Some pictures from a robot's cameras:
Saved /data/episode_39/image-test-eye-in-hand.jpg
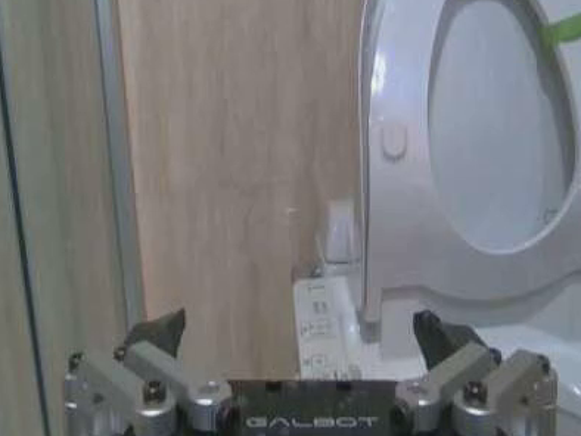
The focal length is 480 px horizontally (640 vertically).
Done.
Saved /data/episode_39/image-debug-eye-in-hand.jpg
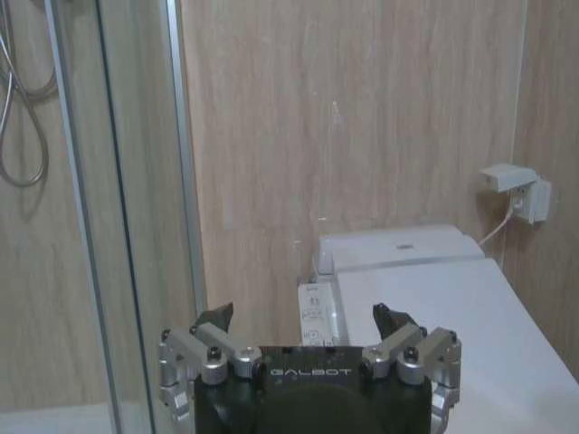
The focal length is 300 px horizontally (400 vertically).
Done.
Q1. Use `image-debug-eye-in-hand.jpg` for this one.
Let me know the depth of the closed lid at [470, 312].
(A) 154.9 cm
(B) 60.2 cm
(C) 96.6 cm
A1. B

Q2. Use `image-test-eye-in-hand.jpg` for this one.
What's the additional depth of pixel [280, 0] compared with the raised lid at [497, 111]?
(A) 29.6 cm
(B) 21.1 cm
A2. B

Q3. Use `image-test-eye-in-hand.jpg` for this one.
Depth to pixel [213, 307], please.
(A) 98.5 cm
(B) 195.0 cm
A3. A

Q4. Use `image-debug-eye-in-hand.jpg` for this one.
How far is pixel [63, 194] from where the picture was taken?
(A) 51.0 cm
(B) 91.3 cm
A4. B

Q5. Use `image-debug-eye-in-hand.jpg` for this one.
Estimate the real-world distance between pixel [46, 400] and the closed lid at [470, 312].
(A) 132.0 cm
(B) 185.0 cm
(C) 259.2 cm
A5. A

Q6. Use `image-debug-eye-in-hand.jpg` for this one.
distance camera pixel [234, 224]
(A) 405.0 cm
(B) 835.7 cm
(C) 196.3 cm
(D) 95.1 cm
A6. D

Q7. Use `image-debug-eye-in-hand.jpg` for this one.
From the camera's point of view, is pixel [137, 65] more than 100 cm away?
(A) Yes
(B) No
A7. B

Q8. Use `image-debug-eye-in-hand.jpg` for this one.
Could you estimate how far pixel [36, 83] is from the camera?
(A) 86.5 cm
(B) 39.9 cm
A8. A

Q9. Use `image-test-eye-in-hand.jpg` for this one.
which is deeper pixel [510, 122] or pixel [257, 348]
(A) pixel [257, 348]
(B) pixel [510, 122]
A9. A

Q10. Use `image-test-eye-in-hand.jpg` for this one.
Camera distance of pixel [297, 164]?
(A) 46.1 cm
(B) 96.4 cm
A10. B

